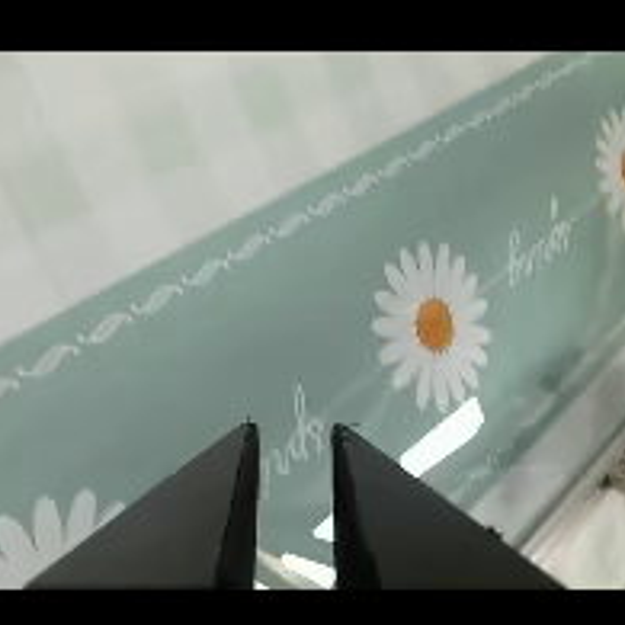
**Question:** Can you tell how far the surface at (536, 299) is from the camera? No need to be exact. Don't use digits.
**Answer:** Sixty-two centimetres

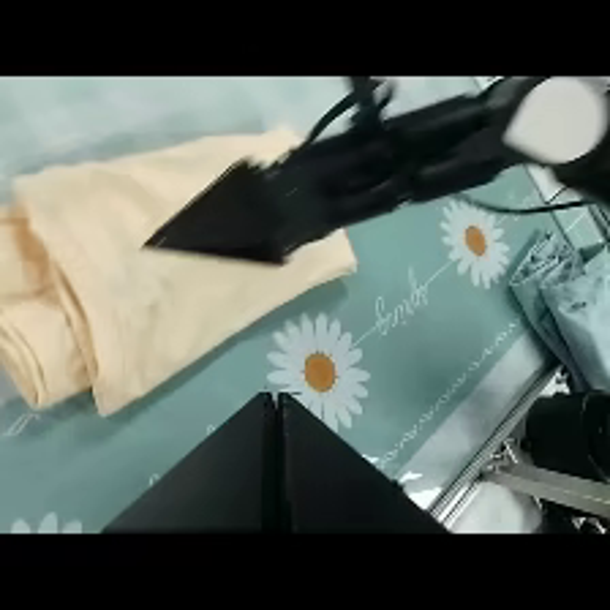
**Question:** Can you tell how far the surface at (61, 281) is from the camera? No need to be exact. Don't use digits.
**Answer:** Forty-nine centimetres

